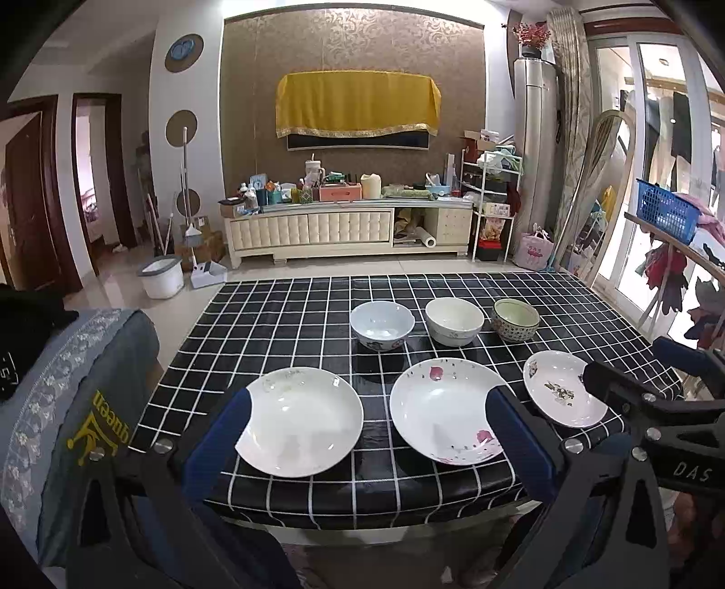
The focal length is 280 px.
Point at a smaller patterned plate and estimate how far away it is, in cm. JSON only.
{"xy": [559, 387], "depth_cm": 37.5}
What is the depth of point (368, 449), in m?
0.315
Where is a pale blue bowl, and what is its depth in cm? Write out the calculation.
Position in the image: (382, 325)
Opposite edges: (350, 326), (413, 326)
Span in pixels = 413 - 350 = 63 px
Physical span ≈ 10.9 cm
Distance = focal length * physical span / span in pixels = 280 * 10.9 / 63 = 48.4 cm
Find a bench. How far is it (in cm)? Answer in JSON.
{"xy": [290, 317], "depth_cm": 56.4}
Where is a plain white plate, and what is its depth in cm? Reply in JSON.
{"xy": [301, 421], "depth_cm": 34.1}
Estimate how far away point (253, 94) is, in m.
1.466
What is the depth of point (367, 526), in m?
0.266
